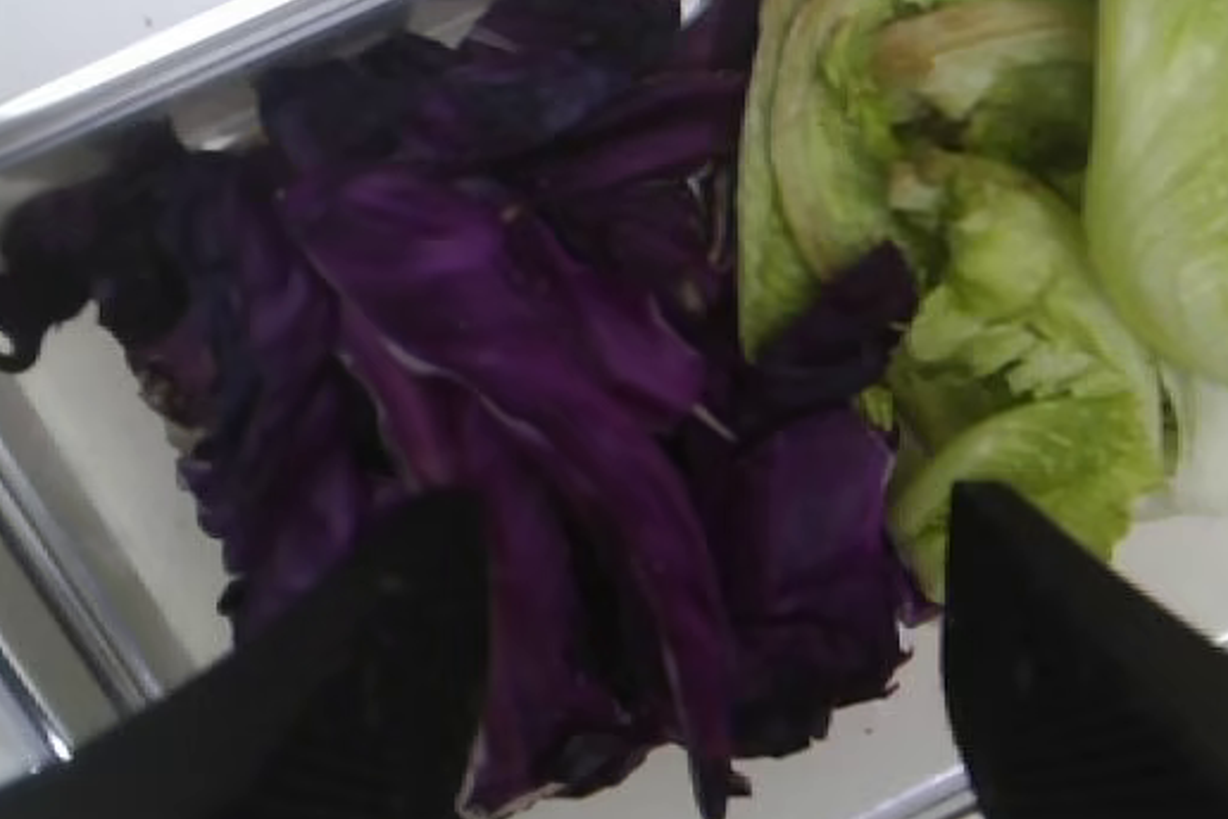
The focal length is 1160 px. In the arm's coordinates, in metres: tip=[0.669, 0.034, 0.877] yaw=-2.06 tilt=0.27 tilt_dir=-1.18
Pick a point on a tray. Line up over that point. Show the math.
Tray: at (58, 451)
Where the gripper would land: (653, 436)
Gap right in the picture ~ -0.090 m
Gap up in the picture ~ -0.005 m
Picture right, in the arm's axes = (cos(yaw), sin(yaw)) = (cos(-2.06), sin(-2.06)) = (-0.470, -0.883)
Picture up, in the arm's axes = (-sin(yaw), cos(yaw)) = (0.883, -0.470)
Move = gap right * picture right + gap up * picture up = -0.090 * (-0.470, -0.883) + (-0.005) * (0.883, -0.470) = (0.038, 0.082) m
Goal = tip + move = (0.669, 0.034) + (0.038, 0.082) = (0.707, 0.116) m
Length of the move = sqrt(0.038**2 + 0.082**2) = 0.090 m
Lined up already (within 0.02 m)? 0.090 >= 0.02, so no
